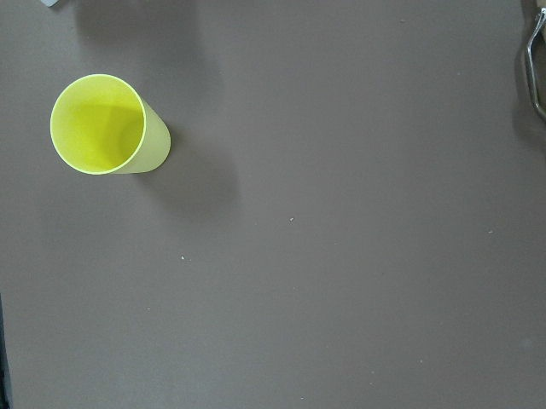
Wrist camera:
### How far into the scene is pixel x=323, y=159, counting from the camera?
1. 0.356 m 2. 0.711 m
1

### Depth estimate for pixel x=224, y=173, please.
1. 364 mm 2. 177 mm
1

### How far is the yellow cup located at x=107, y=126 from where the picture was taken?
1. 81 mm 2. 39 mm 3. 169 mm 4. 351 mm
4

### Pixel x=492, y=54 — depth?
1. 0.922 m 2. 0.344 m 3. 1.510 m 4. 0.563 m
2

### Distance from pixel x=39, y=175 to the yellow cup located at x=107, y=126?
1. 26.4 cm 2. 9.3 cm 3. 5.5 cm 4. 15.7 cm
2

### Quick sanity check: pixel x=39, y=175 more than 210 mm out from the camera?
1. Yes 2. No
1

